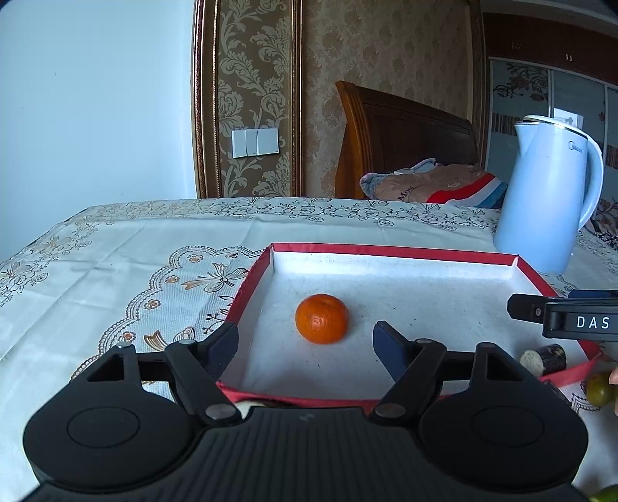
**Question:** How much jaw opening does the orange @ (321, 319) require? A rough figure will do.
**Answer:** 0.04 m

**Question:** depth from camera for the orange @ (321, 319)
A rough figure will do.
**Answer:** 0.22 m

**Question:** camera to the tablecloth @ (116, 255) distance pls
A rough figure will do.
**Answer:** 0.36 m

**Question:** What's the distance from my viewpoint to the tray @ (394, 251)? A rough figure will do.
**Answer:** 0.31 m

